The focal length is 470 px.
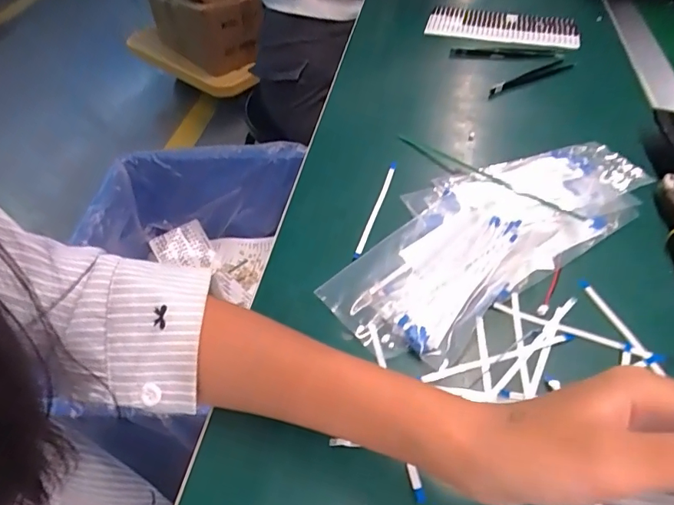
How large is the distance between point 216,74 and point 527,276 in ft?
4.224

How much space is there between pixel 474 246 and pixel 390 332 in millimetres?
92

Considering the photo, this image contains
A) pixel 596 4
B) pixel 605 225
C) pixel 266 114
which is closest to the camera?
pixel 605 225

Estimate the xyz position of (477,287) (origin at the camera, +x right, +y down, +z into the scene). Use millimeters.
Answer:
(100, 25, 337)

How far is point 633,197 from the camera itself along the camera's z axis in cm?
38.3

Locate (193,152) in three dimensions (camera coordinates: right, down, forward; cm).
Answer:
(-21.2, -14.8, 69.7)

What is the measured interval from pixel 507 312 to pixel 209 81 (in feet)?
4.349

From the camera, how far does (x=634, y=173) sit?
0.394 metres

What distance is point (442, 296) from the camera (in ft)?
1.092

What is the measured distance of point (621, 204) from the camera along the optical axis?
1.257 ft

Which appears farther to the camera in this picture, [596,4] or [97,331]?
[596,4]

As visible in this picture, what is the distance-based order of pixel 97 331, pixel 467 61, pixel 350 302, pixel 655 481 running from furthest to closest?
pixel 467 61 → pixel 350 302 → pixel 97 331 → pixel 655 481

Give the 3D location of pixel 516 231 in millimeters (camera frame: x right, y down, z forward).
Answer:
(136, -16, 358)

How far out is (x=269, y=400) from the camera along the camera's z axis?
25.8 centimetres

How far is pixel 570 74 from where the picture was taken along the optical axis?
54.1cm

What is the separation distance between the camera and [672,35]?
2.595ft

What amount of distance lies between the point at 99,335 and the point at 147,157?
1.599 ft

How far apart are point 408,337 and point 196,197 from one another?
1.634 feet

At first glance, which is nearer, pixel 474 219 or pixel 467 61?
pixel 474 219

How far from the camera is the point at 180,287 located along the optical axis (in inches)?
10.90

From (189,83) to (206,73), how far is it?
9.0 centimetres

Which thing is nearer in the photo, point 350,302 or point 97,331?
point 97,331

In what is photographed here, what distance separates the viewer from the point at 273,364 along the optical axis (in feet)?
0.837
